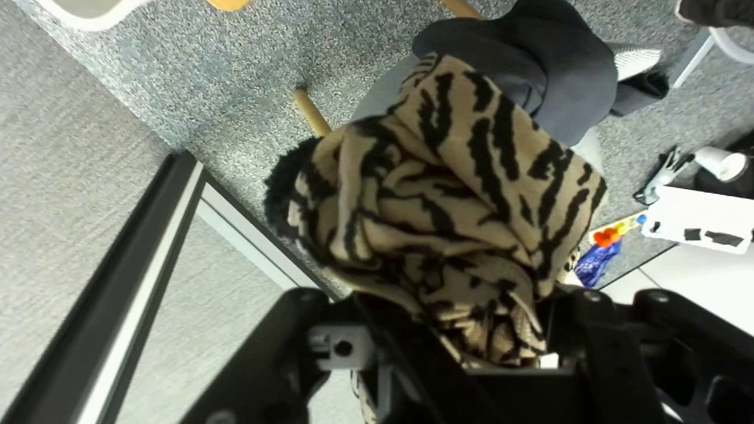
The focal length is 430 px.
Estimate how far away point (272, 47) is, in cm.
102.1
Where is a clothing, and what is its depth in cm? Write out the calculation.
Pixel: (443, 204)
Endpoints: (390, 300), (521, 108)
Apparent span = sqrt((521 - 390)^2 + (300 - 108)^2) = 232 px
Real span: about 6.4 cm
Depth = focal length * real span / apparent span = 430 * 6.4 / 232 = 11.9 cm
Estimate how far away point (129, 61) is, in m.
0.989
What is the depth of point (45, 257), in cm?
122.2
